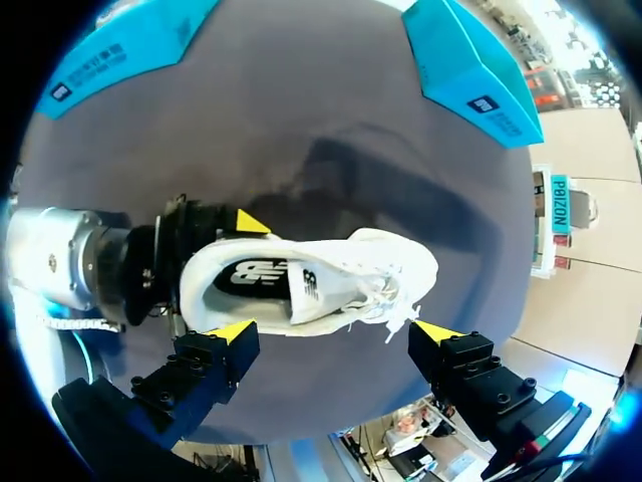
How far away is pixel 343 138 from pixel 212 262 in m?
0.216

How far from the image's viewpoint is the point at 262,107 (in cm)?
20.6

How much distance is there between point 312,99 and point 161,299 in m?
0.287

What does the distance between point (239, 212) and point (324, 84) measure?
21.0 cm

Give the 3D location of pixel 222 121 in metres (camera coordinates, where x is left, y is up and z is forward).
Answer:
(0.134, 0.150, 0.192)

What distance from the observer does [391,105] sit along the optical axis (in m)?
0.267

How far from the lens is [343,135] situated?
24.7cm

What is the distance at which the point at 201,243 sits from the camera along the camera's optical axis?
16.2 centimetres

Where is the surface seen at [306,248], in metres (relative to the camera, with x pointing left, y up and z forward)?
(0.021, -0.001, 0.152)

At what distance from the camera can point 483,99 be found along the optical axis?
242 millimetres

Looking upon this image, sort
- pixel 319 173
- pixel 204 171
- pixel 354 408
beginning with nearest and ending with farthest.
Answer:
1. pixel 204 171
2. pixel 319 173
3. pixel 354 408

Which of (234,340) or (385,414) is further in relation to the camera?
(385,414)

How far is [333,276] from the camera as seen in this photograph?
0.166 m

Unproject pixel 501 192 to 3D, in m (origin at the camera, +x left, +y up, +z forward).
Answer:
(-0.421, 0.139, 0.402)

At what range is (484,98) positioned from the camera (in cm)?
23.8

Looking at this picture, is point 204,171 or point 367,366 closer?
point 204,171

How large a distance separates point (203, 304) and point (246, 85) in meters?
0.256

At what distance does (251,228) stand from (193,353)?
141mm

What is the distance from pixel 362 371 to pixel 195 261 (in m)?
0.298

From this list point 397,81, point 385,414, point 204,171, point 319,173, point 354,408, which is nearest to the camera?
point 204,171

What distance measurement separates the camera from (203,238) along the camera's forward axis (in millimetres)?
163

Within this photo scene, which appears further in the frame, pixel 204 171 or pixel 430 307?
pixel 430 307

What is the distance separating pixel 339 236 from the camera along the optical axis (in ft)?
0.854
